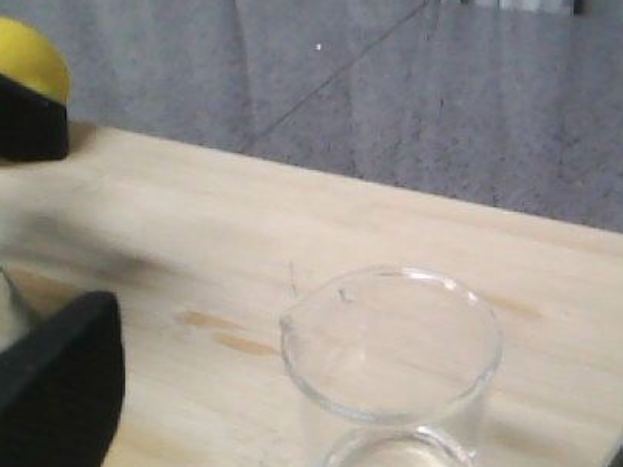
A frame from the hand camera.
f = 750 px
How far ahead of the fingertips, along the approach axis, is the lemon? Use cm.
24.3
How far must the arm move sideways so the gripper is aligned with the lemon? Use cm. Count right as positive.
-17.4
